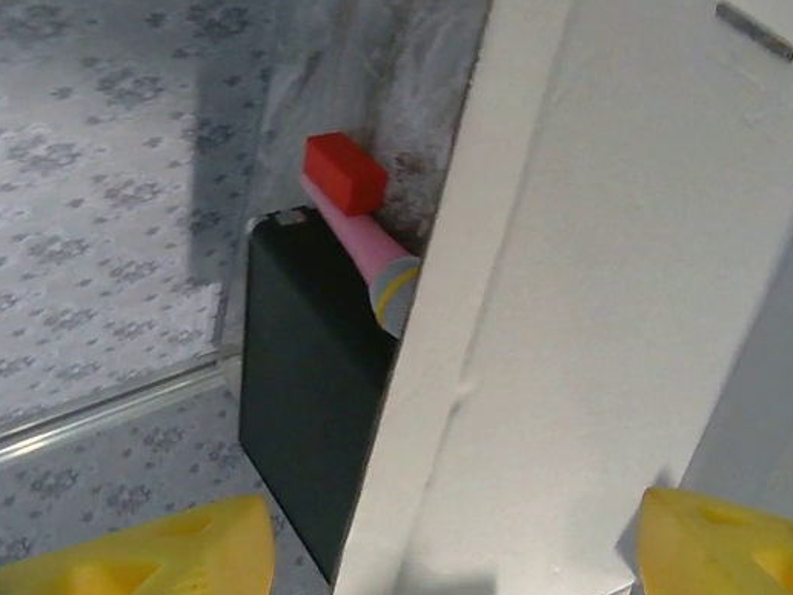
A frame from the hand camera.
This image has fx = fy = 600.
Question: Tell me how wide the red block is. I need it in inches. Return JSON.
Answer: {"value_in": 1.5}

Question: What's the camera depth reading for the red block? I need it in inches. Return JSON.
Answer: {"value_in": 15.7}

